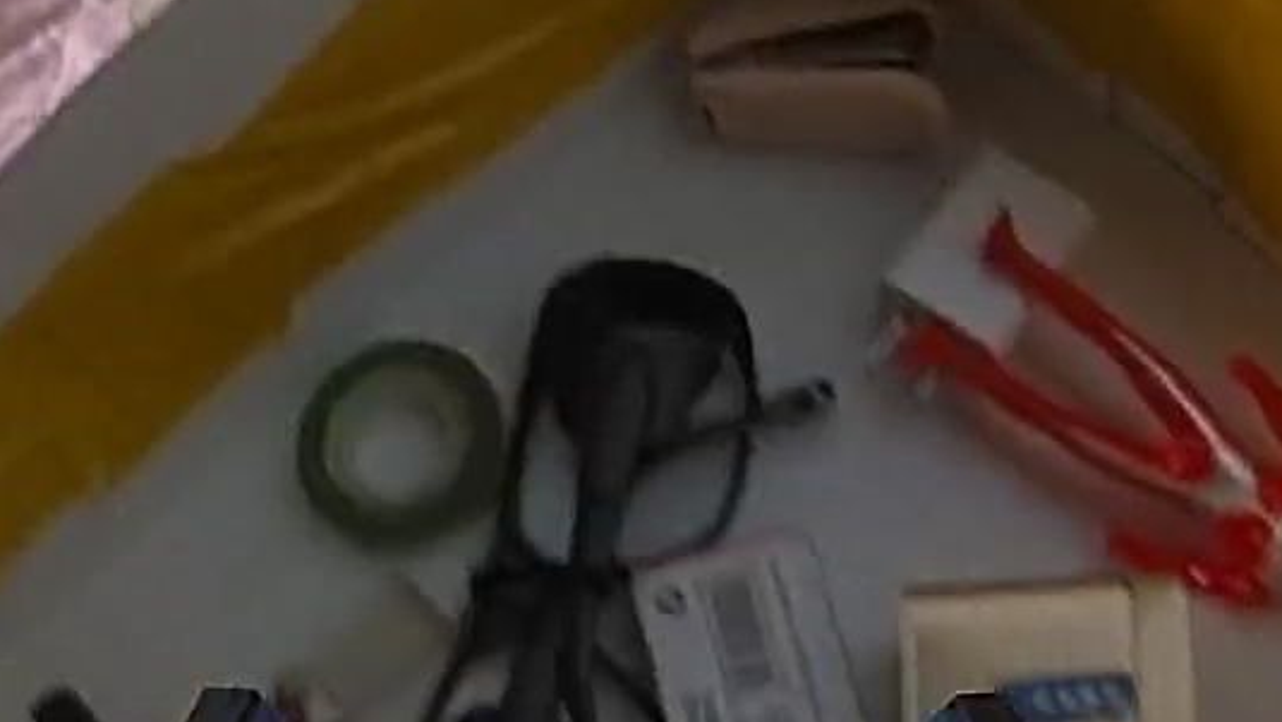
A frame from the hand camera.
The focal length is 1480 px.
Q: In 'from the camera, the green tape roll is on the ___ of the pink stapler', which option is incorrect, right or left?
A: right
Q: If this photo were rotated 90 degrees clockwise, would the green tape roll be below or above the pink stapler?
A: above
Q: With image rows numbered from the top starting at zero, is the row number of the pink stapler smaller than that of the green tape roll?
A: yes
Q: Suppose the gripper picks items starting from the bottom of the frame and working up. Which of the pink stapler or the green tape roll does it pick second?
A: the pink stapler
